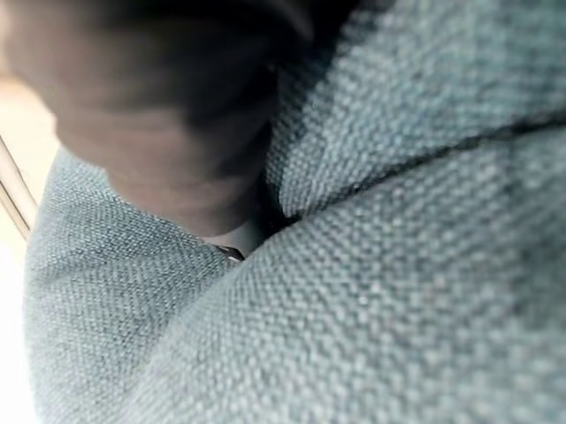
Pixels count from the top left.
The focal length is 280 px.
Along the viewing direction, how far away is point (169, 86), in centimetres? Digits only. 4.7
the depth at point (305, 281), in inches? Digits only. 2.7
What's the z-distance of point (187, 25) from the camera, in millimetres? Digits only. 43
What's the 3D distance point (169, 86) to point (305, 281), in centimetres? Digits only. 4.9
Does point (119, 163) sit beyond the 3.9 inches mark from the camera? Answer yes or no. no
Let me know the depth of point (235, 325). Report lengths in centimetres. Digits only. 7.5
